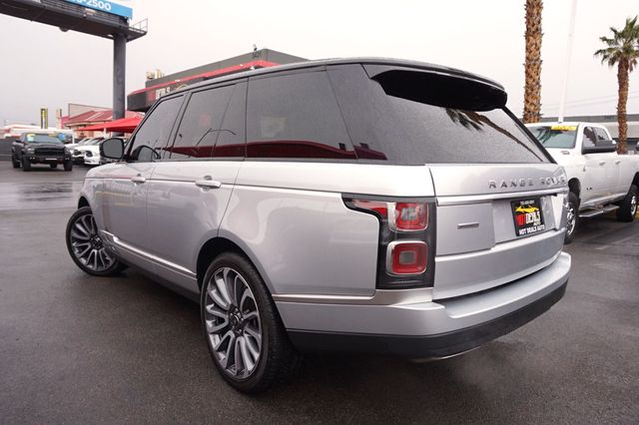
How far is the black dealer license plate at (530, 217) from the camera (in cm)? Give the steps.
Edges: (524, 199), (530, 234)
Real span ≈ 16.6 cm
Span in pixels = √((530 - 524)² + (234 - 199)²) = 36 px
Focal length ≈ 430 px
Depth = focal length · real span / span in pixels = 430 · 16.6 / 36 = 198.3 cm
